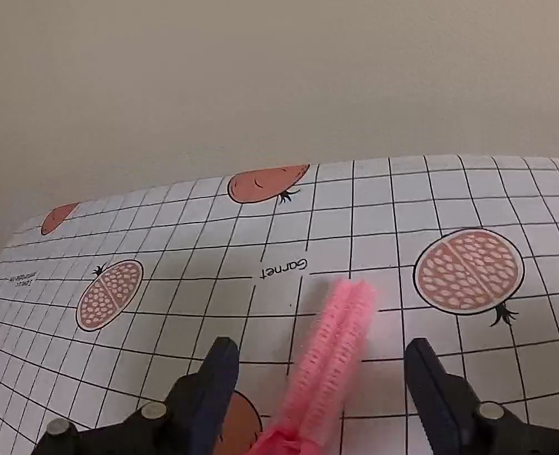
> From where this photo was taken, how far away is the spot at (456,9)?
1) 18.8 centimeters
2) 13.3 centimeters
1
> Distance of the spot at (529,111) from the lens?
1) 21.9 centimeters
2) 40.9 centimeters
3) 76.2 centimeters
1
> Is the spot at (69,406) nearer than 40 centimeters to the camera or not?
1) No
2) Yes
2
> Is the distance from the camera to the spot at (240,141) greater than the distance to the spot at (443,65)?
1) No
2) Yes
2
